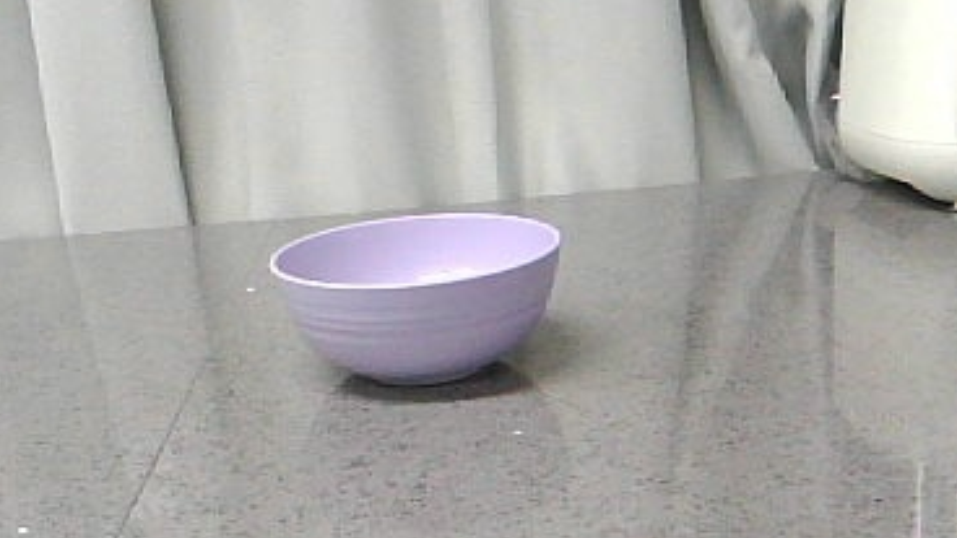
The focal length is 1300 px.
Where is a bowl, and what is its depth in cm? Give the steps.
Location: (412, 300)
Opposite edges: (287, 298), (547, 298)
Apparent span = 547 - 287 = 260 px
Real span ≈ 11.3 cm
Distance from the camera = focal length * real span / apparent span = 1300 * 11.3 / 260 = 56.5 cm
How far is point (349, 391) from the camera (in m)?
0.59
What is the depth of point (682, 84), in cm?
94.2
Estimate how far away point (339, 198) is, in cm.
97.3
